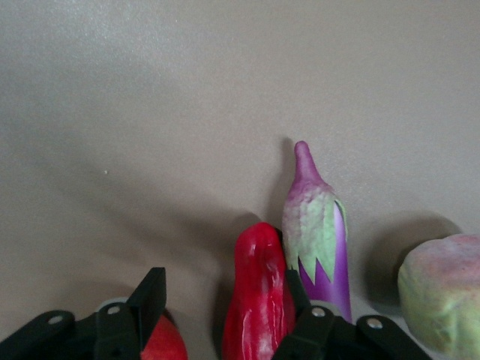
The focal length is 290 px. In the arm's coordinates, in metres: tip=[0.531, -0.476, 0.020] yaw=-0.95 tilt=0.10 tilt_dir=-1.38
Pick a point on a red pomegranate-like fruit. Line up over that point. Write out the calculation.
Red pomegranate-like fruit: at (162, 343)
Spot straight below the gripper: (223, 273)
Offset right in the picture ~ -0.034 m
Offset up in the picture ~ -0.021 m
Picture right, in the arm's axes = (cos(yaw), sin(yaw)) = (cos(-0.95), sin(-0.95)) = (0.582, -0.813)
Picture up, in the arm's axes = (-sin(yaw), cos(yaw)) = (0.813, 0.582)
Move = offset right * picture right + offset up * picture up = -0.034 * (0.582, -0.813) + (-0.021) * (0.813, 0.582) = (-0.037, 0.015) m
Target = tip + move = (0.531, -0.476) + (-0.037, 0.015) = (0.494, -0.461) m
Distance to move = sqrt((-0.037)**2 + 0.015**2) = 0.040 m
Lined up already (within 0.02 m)? 0.040 >= 0.02, so no
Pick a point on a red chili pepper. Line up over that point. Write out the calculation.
Red chili pepper: at (259, 300)
Spot straight below the gripper: (223, 273)
Offset right in the picture ~ 0.020 m
Offset up in the picture ~ -0.003 m
Picture right, in the arm's axes = (cos(yaw), sin(yaw)) = (cos(-0.95), sin(-0.95)) = (0.582, -0.813)
Picture up, in the arm's axes = (-sin(yaw), cos(yaw)) = (0.813, 0.582)
Move = offset right * picture right + offset up * picture up = 0.020 * (0.582, -0.813) + (-0.003) * (0.813, 0.582) = (0.009, -0.018) m
Target = tip + move = (0.531, -0.476) + (0.009, -0.018) = (0.540, -0.494) m
Distance to move = sqrt(0.009**2 + (-0.018)**2) = 0.02012 m
Lined up already (within 0.02 m)? 0.02012 >= 0.02, so no
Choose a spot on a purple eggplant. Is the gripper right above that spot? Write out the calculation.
Purple eggplant: at (319, 233)
Spot straight below the gripper: (223, 273)
Offset right in the picture ~ 0.052 m
Offset up in the picture ~ 0.034 m
Picture right, in the arm's axes = (cos(yaw), sin(yaw)) = (cos(-0.95), sin(-0.95)) = (0.582, -0.813)
Picture up, in the arm's axes = (-sin(yaw), cos(yaw)) = (0.813, 0.582)
Move = offset right * picture right + offset up * picture up = 0.052 * (0.582, -0.813) + 0.034 * (0.813, 0.582) = (0.058, -0.022) m
Target = tip + move = (0.531, -0.476) + (0.058, -0.022) = (0.589, -0.498) m
Distance to move = sqrt(0.058**2 + (-0.022)**2) = 0.062 m
Lined up (within 0.02 m)? 0.062 >= 0.02, so no
